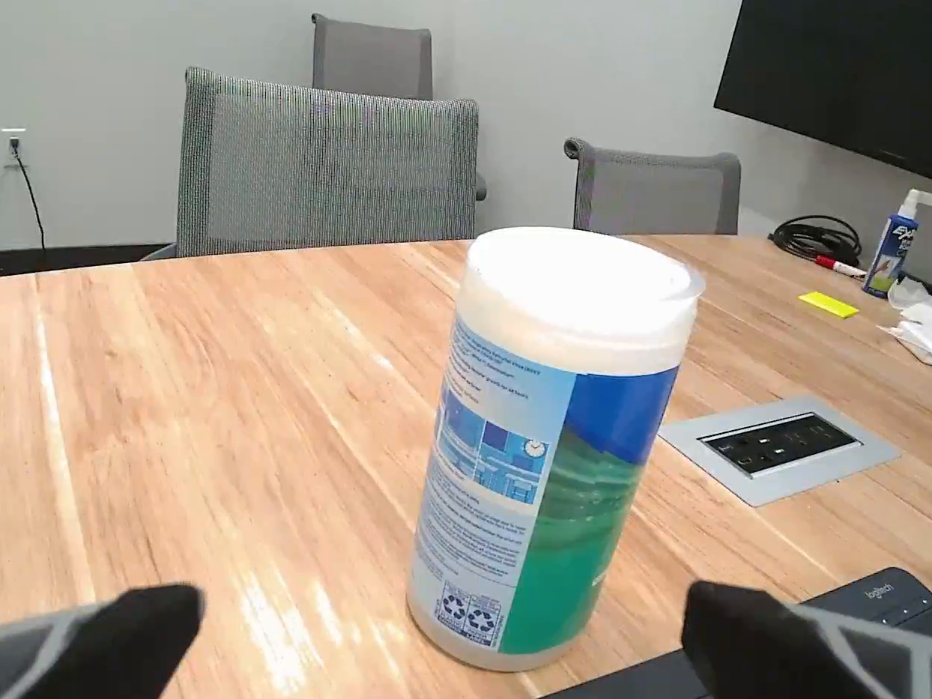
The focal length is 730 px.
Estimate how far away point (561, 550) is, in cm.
33.9
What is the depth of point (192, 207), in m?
1.043
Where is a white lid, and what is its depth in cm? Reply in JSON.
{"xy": [584, 300], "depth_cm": 28.5}
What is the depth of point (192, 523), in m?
0.444
